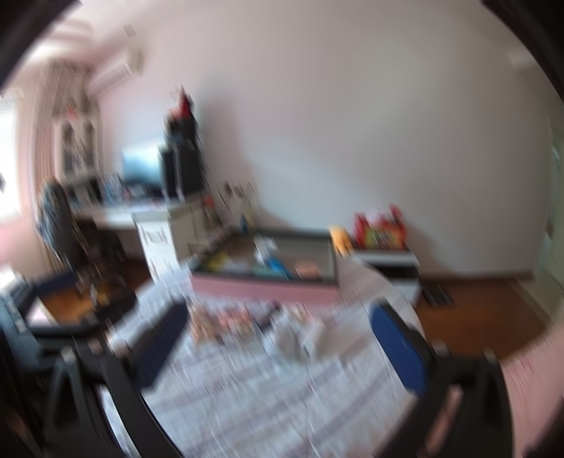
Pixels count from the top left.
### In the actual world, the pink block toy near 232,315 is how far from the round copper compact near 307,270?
around 153 millimetres

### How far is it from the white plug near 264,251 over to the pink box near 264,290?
around 148 millimetres

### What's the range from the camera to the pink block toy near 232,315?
around 329 millimetres

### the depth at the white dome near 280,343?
around 253 millimetres

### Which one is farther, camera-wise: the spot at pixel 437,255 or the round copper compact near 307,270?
the spot at pixel 437,255

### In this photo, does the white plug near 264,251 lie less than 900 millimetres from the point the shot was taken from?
yep

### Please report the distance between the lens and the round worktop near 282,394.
around 208 millimetres

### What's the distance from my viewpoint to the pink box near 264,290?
around 374 millimetres

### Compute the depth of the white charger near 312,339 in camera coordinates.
around 255 millimetres

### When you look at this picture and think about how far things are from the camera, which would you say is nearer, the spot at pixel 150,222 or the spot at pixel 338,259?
the spot at pixel 338,259

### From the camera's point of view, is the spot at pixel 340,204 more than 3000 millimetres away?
nope

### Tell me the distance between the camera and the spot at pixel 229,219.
around 1623 millimetres

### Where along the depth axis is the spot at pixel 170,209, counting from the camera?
around 1135 millimetres

